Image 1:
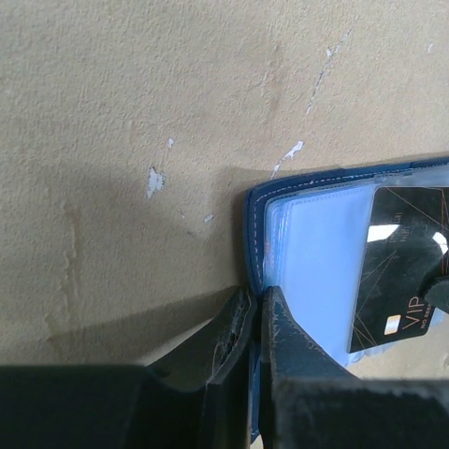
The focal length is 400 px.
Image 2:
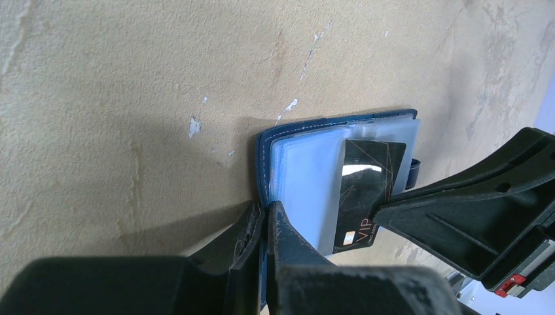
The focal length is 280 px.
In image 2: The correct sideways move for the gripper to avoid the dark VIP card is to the left.
